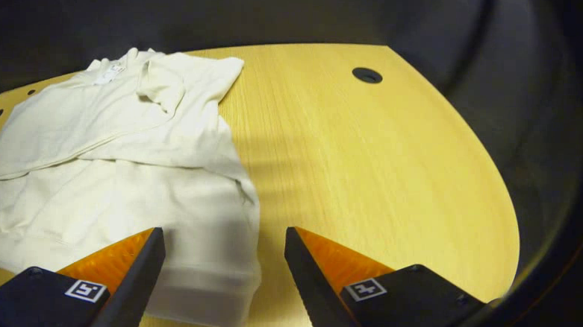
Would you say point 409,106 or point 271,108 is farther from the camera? point 409,106
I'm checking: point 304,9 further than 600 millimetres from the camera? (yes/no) no
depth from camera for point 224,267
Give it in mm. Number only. 169
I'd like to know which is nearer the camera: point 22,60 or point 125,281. point 125,281
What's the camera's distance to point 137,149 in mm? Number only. 220
